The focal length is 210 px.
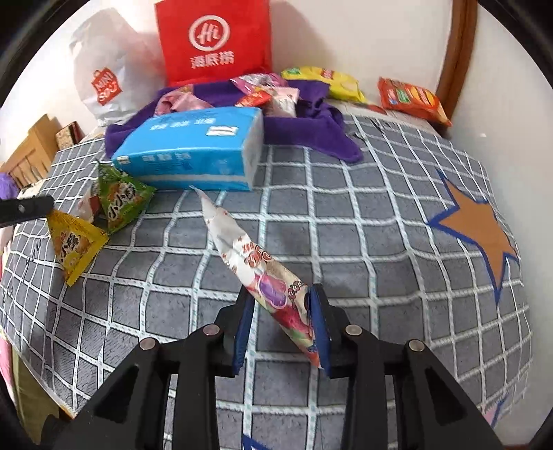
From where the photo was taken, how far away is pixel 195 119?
18.2 centimetres

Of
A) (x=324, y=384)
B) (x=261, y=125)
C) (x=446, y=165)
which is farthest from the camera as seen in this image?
(x=446, y=165)

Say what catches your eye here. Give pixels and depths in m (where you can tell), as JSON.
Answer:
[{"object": "blue tissue pack", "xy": [194, 149], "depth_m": 0.161}, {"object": "long white-and-purple snack packet", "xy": [256, 262], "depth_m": 0.110}, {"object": "checked bedspread", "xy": [380, 214], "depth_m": 0.188}, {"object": "red paper bag", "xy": [214, 41]}]

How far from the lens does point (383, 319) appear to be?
0.431 feet

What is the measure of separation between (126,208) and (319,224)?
0.625ft

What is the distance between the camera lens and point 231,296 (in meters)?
0.142

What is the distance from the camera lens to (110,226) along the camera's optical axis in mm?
169

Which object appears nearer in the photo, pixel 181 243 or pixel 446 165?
pixel 181 243

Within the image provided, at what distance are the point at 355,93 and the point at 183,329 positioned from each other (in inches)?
18.72

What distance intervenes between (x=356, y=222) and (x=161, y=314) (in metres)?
0.179

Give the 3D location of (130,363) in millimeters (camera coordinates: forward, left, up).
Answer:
(50, 53, -45)

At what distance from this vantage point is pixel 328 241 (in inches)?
6.81

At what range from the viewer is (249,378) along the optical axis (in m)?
0.115

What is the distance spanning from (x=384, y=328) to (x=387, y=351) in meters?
0.072

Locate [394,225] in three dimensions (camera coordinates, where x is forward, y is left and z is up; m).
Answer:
(0.180, -0.107, 0.009)

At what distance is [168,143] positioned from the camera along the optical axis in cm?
16.5

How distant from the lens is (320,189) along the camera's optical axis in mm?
207

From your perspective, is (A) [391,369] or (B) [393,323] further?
(B) [393,323]
